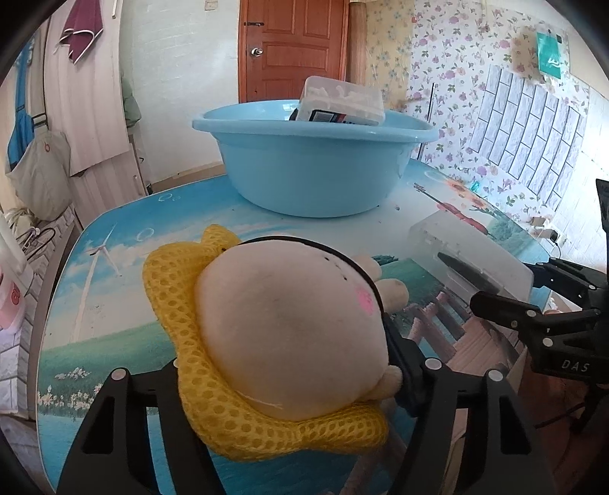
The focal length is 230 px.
Going by depth from the camera, is point (x=135, y=283) the nearer one relative to point (x=445, y=171)? Write 1 for yes and 0 for no.
1
For point (x=451, y=302) and point (x=472, y=158), which is farther from the camera? Reply in plain English.
Looks like point (x=472, y=158).
Let me know the depth of point (x=198, y=323). Reply in plain English.
Around 6.7 cm.
Find the distance between point (x=339, y=431) and the camera. Reply in plain English.
It's roughly 5.7 cm from the lens.
If I'm looking through this camera, how far away is point (x=461, y=410)? Reply in plain English.
Approximately 8.4 cm.
